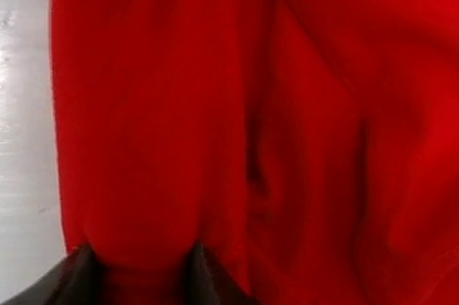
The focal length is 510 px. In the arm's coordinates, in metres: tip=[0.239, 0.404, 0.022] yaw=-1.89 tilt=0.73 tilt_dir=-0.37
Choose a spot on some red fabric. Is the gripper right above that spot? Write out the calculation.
Red fabric: at (313, 91)
Going straight down, the gripper lands at: (142, 259)
Offset right in the image ≈ 0.051 m
Offset up in the image ≈ 0.050 m
Image right, in the arm's axes = (cos(yaw), sin(yaw)) = (cos(-1.89), sin(-1.89)) = (-0.314, -0.949)
Image up, in the arm's axes = (-sin(yaw), cos(yaw)) = (0.949, -0.314)
Move = offset right × image right + offset up × image up = 0.051 × (-0.314, -0.949) + 0.050 × (0.949, -0.314) = (0.031, -0.064) m
Target = tip + move = (0.239, 0.404) + (0.031, -0.064) = (0.270, 0.340) m
Distance to move = √(0.031² + (-0.064)²) = 0.071 m
Lined up (within 0.02 m)? 0.071 ≥ 0.02, so no
